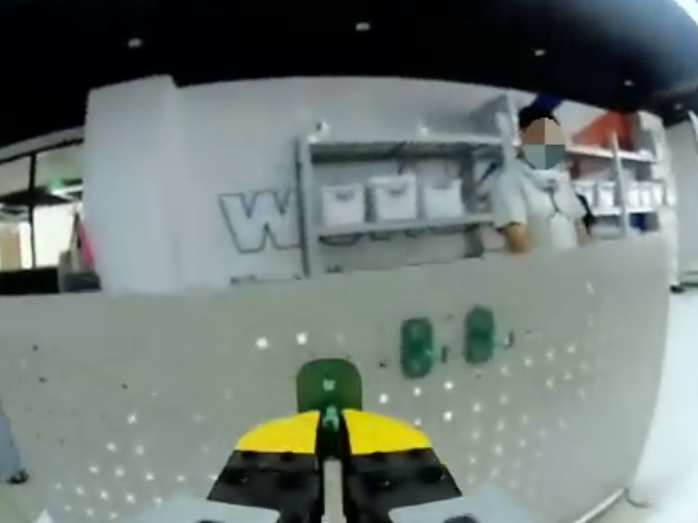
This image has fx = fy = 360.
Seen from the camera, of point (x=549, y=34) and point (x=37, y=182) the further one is point (x=37, y=182).
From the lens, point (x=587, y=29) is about 2.05 m away.
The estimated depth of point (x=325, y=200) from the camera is 2.14 m.
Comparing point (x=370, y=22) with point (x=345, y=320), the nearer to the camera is point (x=345, y=320).
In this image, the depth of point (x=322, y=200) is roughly 2.15 m.
